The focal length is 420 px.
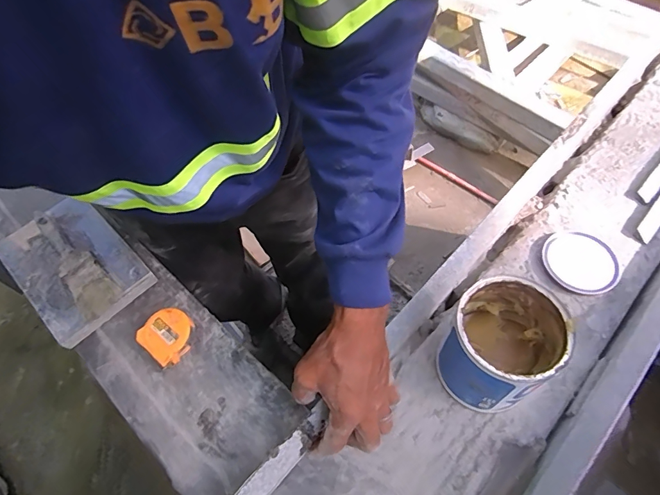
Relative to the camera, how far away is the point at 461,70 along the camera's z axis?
74.04 inches

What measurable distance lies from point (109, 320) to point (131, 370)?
0.075 m

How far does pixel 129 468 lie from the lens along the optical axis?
151.0 cm

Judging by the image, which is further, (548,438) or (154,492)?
(154,492)

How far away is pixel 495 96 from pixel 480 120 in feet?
0.831

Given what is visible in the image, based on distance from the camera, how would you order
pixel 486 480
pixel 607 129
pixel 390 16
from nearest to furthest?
pixel 390 16, pixel 486 480, pixel 607 129

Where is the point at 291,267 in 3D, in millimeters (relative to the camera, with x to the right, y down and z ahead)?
(-69, 36, 748)

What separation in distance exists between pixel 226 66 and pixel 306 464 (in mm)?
389

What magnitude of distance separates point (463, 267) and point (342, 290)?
0.211 m

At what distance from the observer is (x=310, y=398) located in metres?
0.406

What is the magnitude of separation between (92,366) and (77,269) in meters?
0.123

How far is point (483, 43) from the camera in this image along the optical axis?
6.896ft

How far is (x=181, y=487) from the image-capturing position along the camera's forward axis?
16.96 inches

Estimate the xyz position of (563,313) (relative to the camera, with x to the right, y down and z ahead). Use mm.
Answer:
(211, 59, 380)

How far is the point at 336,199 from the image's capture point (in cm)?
37.1

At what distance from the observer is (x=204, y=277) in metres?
0.705

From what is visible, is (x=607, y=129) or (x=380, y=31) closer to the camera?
(x=380, y=31)

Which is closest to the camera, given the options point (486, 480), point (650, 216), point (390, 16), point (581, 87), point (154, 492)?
point (390, 16)

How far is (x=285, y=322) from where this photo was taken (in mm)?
1280

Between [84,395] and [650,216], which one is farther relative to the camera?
[84,395]

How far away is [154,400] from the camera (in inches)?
18.87

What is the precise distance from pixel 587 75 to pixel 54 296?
2.710 metres

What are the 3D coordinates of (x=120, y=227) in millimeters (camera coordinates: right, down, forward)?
(-297, -29, 593)
